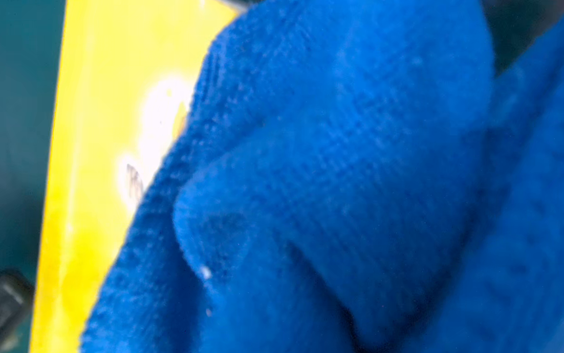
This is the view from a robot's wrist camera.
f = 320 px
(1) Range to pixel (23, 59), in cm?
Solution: About 11.7 centimetres.
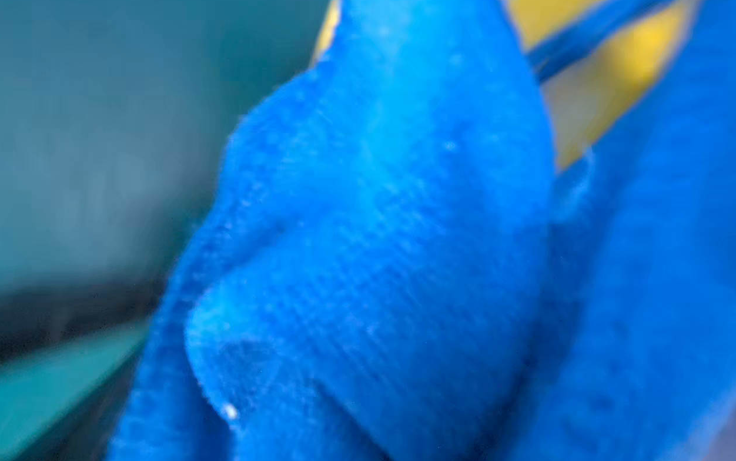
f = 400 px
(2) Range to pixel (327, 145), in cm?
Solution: About 6.7 centimetres.
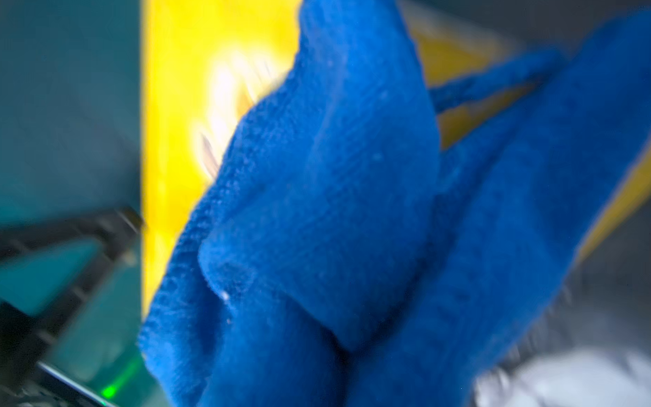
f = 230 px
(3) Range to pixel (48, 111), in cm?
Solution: About 11.2 centimetres.
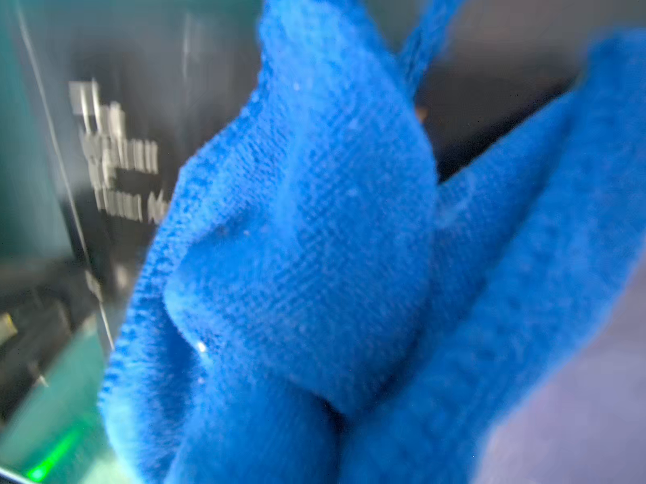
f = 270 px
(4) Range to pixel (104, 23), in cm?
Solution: About 7.0 centimetres.
